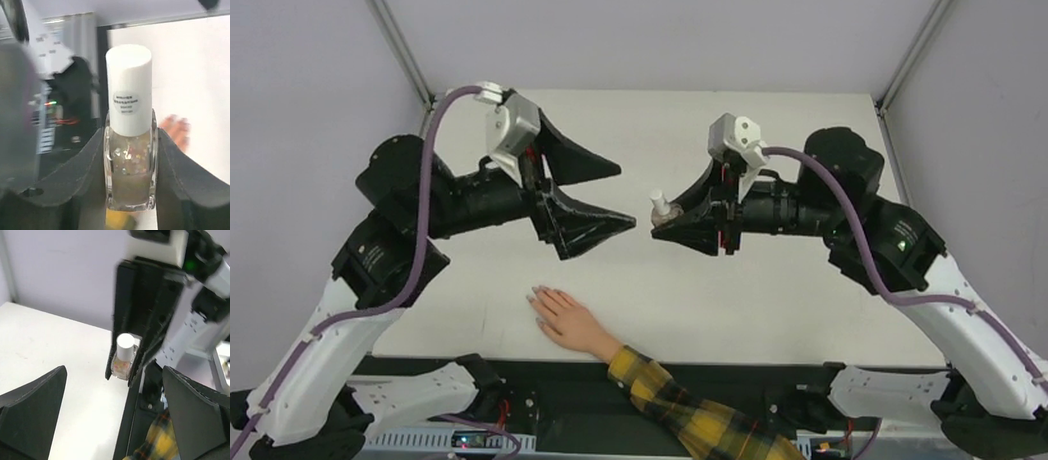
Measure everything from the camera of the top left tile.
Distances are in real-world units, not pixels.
**Question:** distance between the spot at [75, 204] and the spot at [138, 172]? Round it.
**Answer:** ~2 inches

**Question:** distance between the spot at [132, 195] and the spot at [7, 152]? Round it.
**Answer:** ~22 inches

**Question:** distance between the spot at [137, 120] and the spot at [154, 59]? Round it.
**Answer:** ~25 inches

**Question:** distance between the spot at [101, 19] and the small glitter nail polish bottle at pixel [131, 161]? Round it.
**Answer:** ~32 inches

